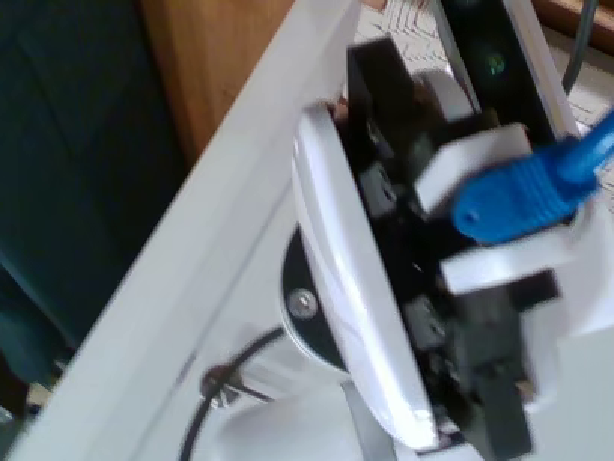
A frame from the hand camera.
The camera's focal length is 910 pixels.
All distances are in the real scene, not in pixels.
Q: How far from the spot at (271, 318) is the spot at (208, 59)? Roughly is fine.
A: 4 ft
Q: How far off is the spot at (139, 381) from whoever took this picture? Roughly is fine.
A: 5 ft
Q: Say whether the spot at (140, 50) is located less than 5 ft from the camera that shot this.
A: no
